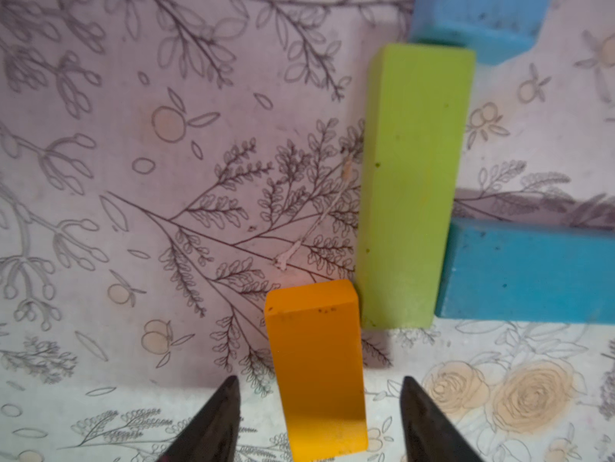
1. What's the camera depth reading for the worktop at column 82, row 208?
Options: 8 centimetres | 4 centimetres | 17 centimetres
8 centimetres
2. What distance separates the green block at column 411, row 183 from the camera?
Options: 15 centimetres | 33 centimetres | 3 centimetres | 7 centimetres
7 centimetres
3. What's the depth to the orange block at column 319, row 372?
Options: 15 centimetres | 8 centimetres
8 centimetres
4. what's the real distance the green block at column 411, row 183 to the worktop at column 82, row 208
Options: 18 centimetres | 33 centimetres | 9 centimetres
9 centimetres
